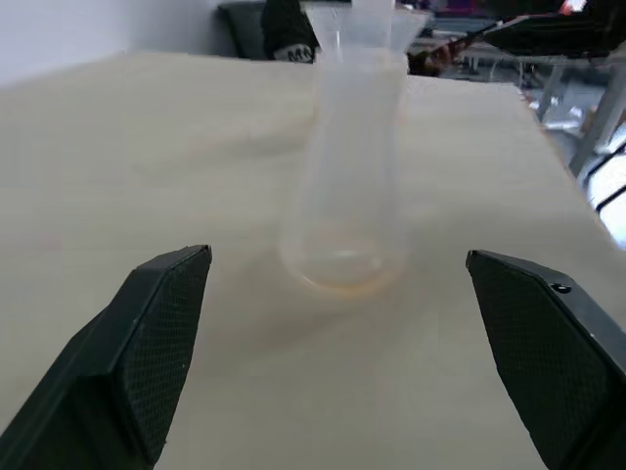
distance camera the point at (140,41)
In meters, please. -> That's 0.839 m.
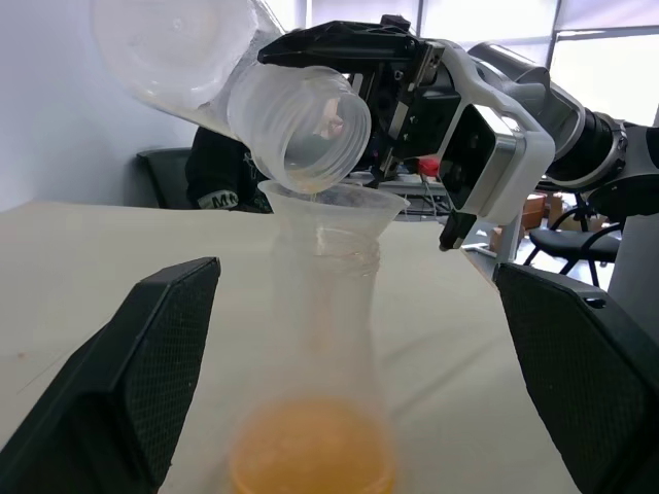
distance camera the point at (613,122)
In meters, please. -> That's 0.295 m.
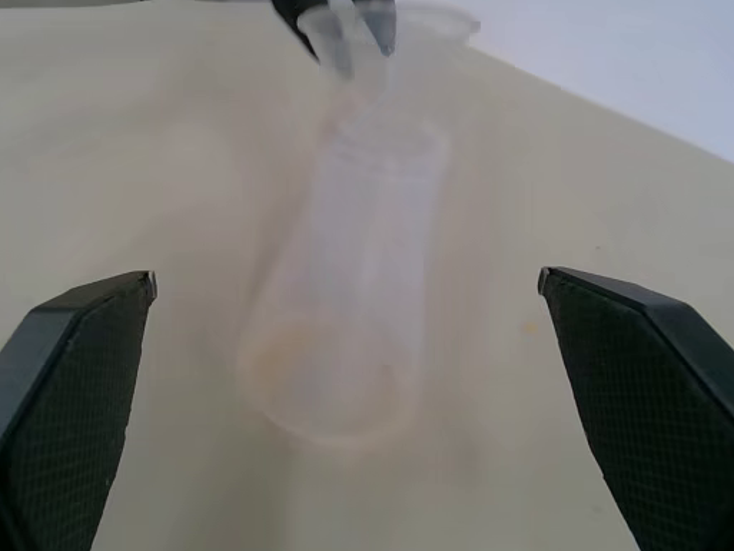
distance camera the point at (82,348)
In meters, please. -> That's 0.069 m.
